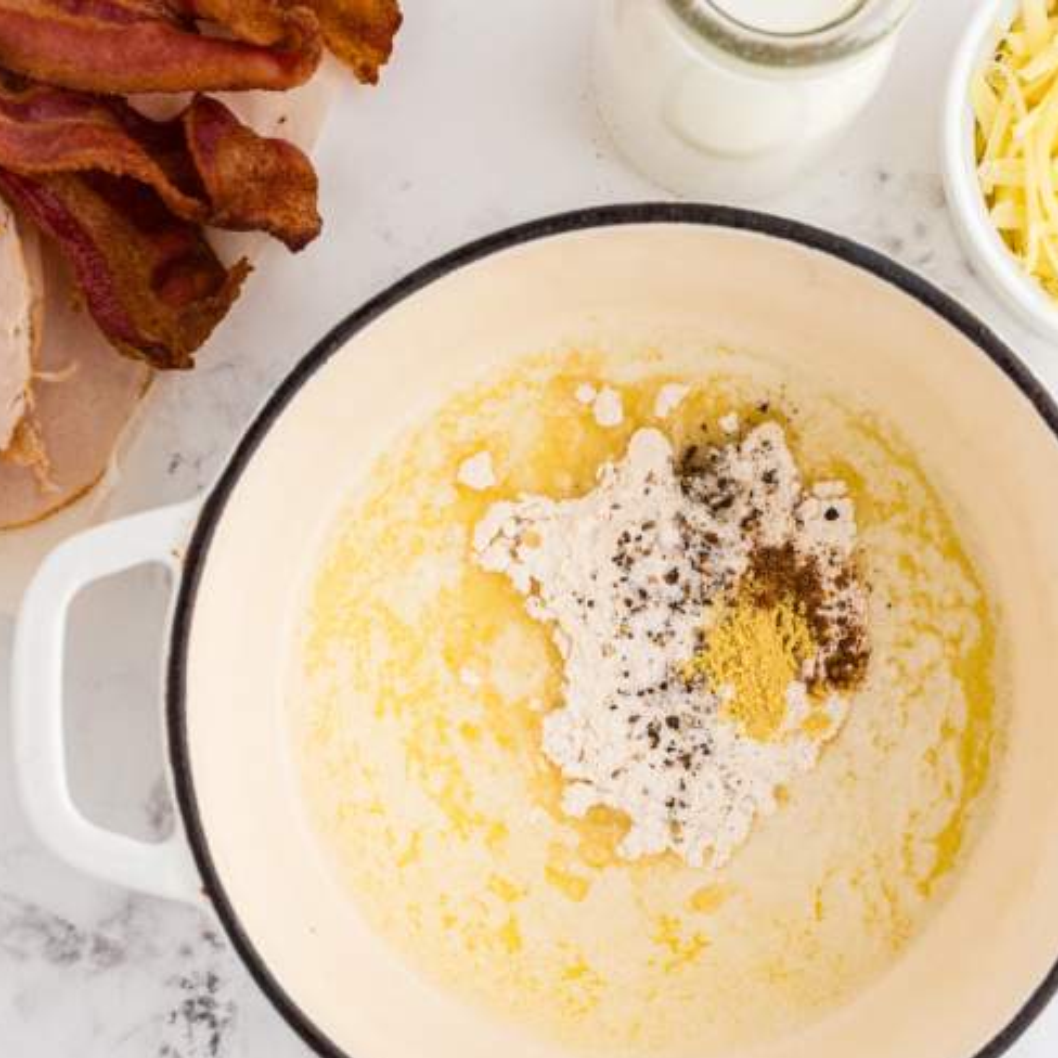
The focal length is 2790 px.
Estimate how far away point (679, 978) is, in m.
0.762
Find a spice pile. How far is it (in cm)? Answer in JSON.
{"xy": [690, 629], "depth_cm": 75.1}
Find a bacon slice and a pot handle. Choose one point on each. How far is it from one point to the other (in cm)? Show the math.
Bacon slice: pixel (131, 261), depth ≈ 71.6 cm
Pot handle: pixel (48, 705), depth ≈ 67.5 cm
Offset in the image plane ≈ 11.4 cm
Depth offset = 71.6 - 67.5 = 4.1 cm
Total distance = √(offset in the image plane² + depth offset²) = √(11.4² + 4.1²) = 12.1 cm
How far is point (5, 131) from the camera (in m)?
0.697
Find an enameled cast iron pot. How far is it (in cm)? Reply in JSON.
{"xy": [1022, 811], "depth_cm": 74.7}
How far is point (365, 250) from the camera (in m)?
0.758
